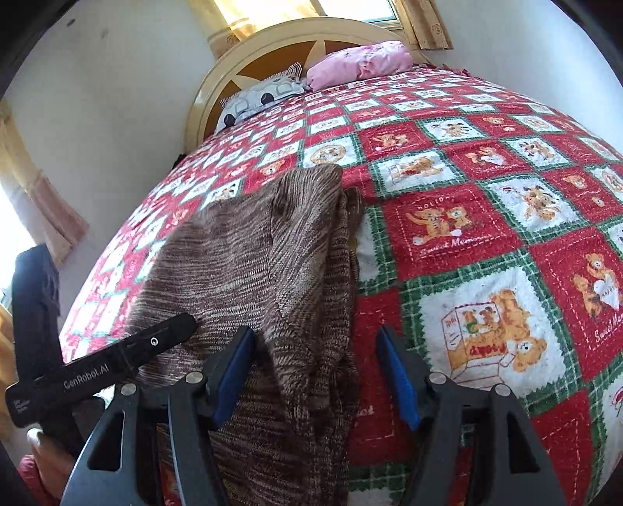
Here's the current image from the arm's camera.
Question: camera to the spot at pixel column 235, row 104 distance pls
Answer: Roughly 109.5 cm from the viewpoint.

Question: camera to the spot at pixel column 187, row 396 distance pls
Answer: Roughly 6.3 cm from the viewpoint.

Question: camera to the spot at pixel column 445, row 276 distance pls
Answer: Roughly 13.3 cm from the viewpoint.

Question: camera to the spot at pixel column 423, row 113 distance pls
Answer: Roughly 34.4 cm from the viewpoint.

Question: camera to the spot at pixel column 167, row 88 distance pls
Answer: Roughly 116.1 cm from the viewpoint.

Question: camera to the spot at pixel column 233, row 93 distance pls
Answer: Roughly 126.0 cm from the viewpoint.

